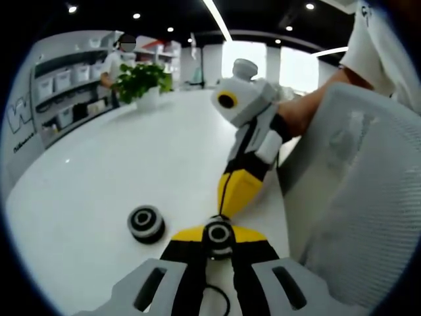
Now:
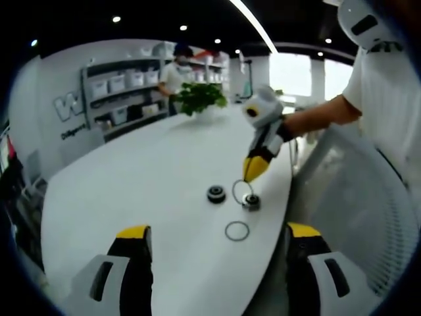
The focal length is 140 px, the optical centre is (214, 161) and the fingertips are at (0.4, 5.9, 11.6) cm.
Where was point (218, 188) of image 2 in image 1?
[146, 213]
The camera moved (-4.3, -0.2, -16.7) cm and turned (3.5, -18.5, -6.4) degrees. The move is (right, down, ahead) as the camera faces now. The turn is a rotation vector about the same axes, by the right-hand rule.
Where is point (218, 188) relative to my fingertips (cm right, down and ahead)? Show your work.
Match in image 1: (146, 213)
Lens distortion: too large to triangulate
Estimated depth ≈ 31.3 cm
Right of the camera ≈ 0.8 cm
Down from the camera ≈ 6.2 cm
Offset = (right, down, depth) − fingertips = (0.8, 6.2, 31.3) − (0.4, 5.9, 11.6) = (0.4, 0.3, 19.7) cm
Between the fingers? no
